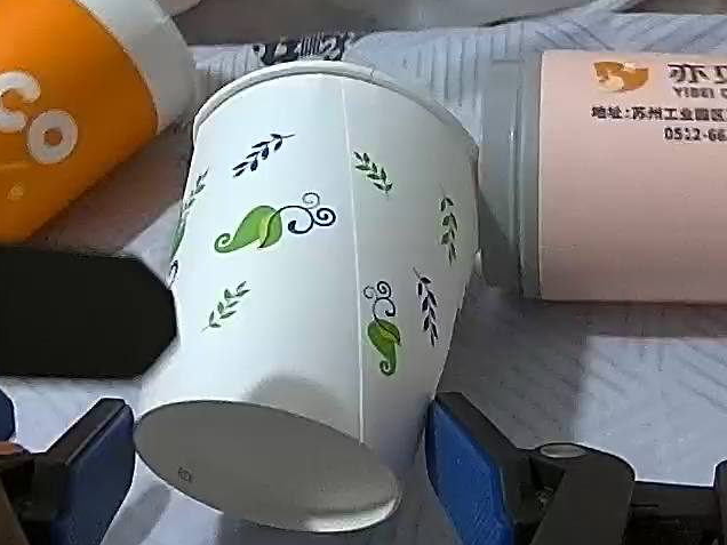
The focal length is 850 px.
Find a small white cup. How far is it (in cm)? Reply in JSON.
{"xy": [329, 217], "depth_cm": 13.9}
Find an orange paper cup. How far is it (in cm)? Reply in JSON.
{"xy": [69, 67], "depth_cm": 25.7}
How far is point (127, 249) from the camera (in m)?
0.273
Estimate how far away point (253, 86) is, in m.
0.159
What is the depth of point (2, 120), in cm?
24.9
